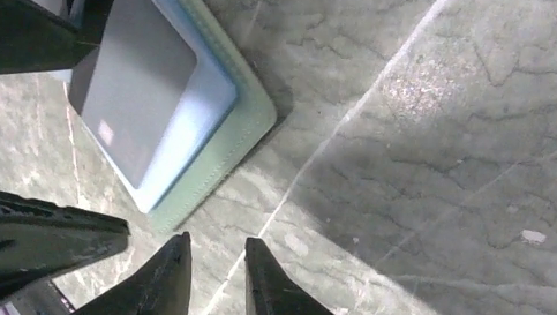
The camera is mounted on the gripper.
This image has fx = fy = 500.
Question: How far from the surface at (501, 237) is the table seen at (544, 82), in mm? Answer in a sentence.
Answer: From the table seen at (544, 82) to the surface at (501, 237) it is 36 mm.

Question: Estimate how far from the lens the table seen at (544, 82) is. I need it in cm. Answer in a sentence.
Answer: The distance from the camera to the table seen at (544, 82) is 10.0 cm.

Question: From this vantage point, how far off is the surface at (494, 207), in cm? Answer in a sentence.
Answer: The distance between the lens and the surface at (494, 207) is 11.5 cm.

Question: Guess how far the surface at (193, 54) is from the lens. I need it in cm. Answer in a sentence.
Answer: The distance from the camera to the surface at (193, 54) is 15.9 cm.

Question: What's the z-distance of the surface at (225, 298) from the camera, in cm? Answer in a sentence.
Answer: Seen from the camera, the surface at (225, 298) lies at a depth of 20.9 cm.

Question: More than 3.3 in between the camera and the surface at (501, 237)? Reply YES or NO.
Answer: YES

